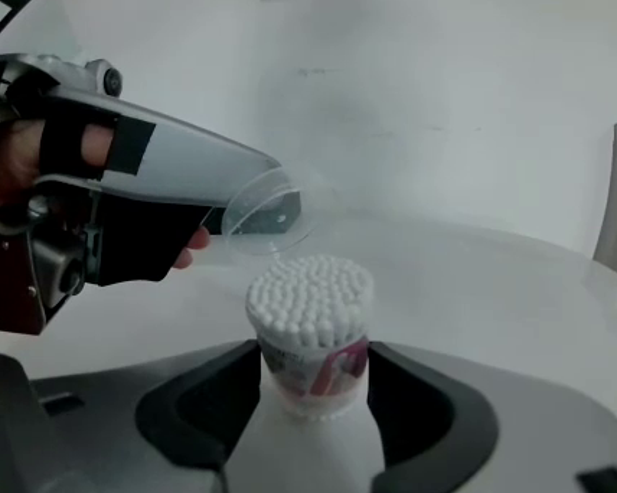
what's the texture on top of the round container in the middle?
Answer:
bumpy, lots of little white tips
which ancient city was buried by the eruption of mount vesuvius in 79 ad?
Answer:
pompeii was buried by the eruption of mount vesuvius.
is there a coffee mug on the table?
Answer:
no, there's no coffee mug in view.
What distance is the pink label located at [310, 356] from the camera at? No need to be exact. Answer in a sentence.
Answer:
I'd estimate 8 cm.
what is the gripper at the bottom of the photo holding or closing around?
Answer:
a round tub of cotton swabs
